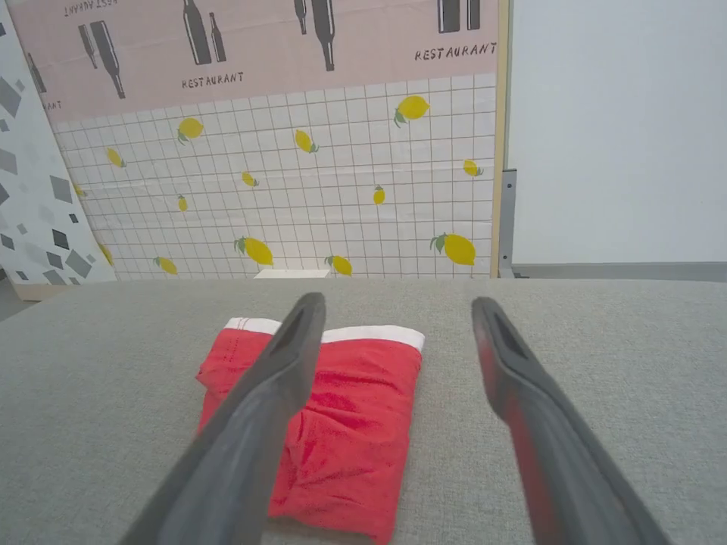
Prompt: How much distance separates the camera from the spot at (319, 252), in inches?
Response: About 42.7 inches

Prompt: How much distance separates the camera from the spot at (567, 347), in inches?
Response: About 12.8 inches

Prompt: How much distance separates the camera from the spot at (703, 468), in inches?
Response: About 8.3 inches

